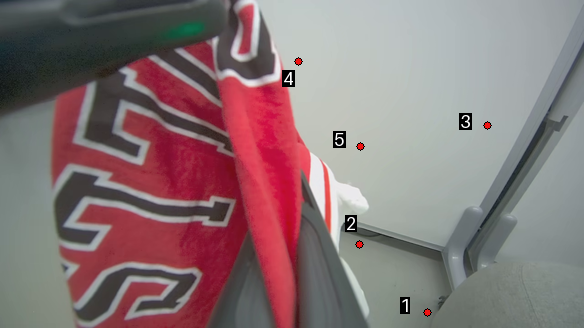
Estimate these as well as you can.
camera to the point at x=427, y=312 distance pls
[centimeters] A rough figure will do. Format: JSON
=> {"result_cm": 56}
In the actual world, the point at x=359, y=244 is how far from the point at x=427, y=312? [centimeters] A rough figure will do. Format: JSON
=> {"result_cm": 25}
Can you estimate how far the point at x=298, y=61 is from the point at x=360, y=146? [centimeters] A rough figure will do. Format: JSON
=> {"result_cm": 28}
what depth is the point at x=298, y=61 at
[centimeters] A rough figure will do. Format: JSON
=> {"result_cm": 58}
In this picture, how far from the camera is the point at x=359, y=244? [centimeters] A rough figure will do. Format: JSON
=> {"result_cm": 75}
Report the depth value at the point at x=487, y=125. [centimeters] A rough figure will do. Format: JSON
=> {"result_cm": 48}
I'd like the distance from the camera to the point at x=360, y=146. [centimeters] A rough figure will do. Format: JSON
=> {"result_cm": 61}
